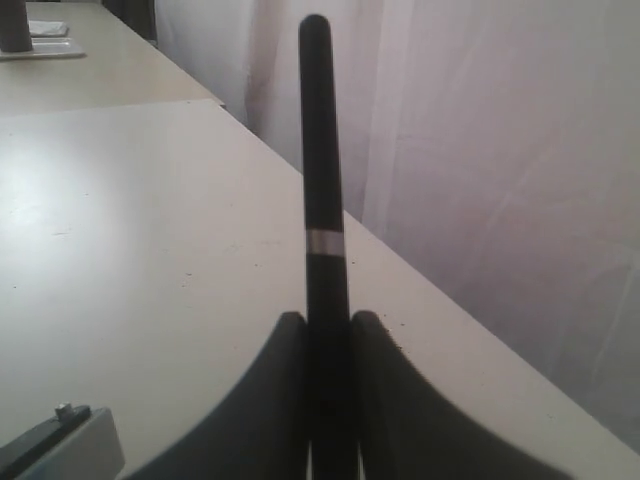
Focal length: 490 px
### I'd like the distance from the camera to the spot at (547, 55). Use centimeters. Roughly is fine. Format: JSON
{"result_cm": 44}

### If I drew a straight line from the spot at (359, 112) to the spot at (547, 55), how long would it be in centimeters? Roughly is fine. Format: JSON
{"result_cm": 32}

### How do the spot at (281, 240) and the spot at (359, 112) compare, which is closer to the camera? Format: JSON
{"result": "spot at (281, 240)"}

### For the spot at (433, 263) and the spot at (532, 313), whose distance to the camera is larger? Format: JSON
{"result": "spot at (433, 263)"}

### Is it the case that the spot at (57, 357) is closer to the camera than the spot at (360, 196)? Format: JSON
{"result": true}

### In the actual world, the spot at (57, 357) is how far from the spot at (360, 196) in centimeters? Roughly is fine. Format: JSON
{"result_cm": 50}

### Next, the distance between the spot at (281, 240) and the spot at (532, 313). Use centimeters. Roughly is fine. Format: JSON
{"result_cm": 27}

